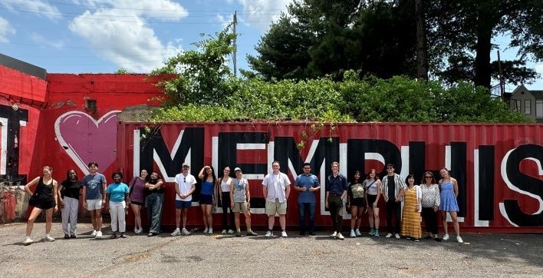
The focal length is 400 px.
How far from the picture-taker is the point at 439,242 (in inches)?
330

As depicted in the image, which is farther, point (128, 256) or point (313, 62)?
point (313, 62)

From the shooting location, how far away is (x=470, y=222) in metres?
9.29

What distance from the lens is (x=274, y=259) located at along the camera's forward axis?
268 inches

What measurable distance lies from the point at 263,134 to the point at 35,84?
7282 mm

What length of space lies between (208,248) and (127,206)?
2.65 m

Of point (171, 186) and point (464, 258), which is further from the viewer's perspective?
point (171, 186)

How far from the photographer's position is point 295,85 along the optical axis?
12.7m

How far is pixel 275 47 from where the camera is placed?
2368 centimetres

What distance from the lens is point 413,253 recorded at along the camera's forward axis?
288 inches

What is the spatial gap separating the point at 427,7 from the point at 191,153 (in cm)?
1253

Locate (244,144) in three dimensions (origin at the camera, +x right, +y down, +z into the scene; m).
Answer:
(-0.66, 0.14, 9.66)

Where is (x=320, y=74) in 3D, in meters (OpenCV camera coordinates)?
(2.15, -2.86, 17.49)

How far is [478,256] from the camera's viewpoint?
281 inches

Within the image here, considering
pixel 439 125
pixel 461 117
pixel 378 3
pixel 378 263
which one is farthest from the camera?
pixel 378 3

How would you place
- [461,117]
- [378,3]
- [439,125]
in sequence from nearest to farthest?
[439,125] < [461,117] < [378,3]

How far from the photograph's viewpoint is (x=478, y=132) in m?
9.47

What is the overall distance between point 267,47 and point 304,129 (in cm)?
1512

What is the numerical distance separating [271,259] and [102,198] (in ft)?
14.6

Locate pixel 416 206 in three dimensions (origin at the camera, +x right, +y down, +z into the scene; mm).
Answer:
(3116, 1446, 8525)

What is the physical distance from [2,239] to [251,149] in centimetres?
575

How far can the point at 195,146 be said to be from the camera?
380 inches

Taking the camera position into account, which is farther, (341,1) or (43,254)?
(341,1)
